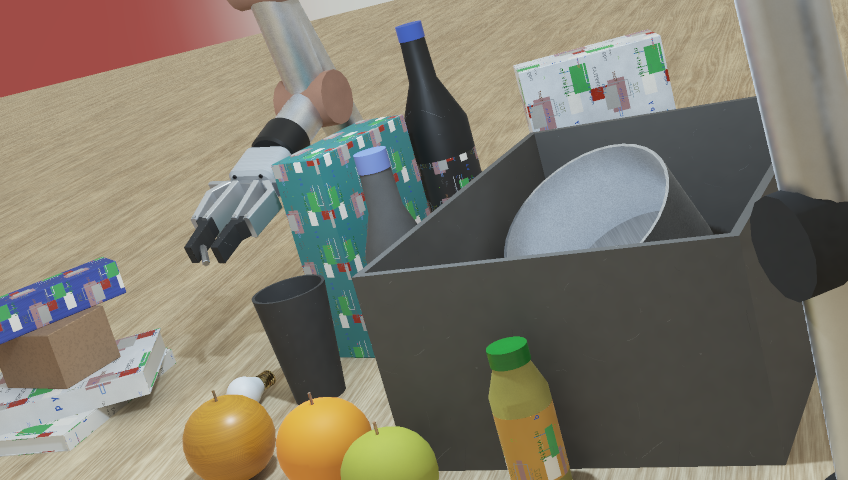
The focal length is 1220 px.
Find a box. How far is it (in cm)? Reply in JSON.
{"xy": [60, 352], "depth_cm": 127.1}
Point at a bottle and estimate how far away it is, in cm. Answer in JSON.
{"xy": [525, 414], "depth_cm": 85.5}
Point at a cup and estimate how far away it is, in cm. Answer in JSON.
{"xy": [302, 335], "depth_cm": 114.4}
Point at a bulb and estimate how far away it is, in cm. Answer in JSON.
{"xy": [252, 385], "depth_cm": 119.3}
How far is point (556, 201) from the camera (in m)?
1.166
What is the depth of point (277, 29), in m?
1.368
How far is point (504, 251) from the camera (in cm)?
112.3
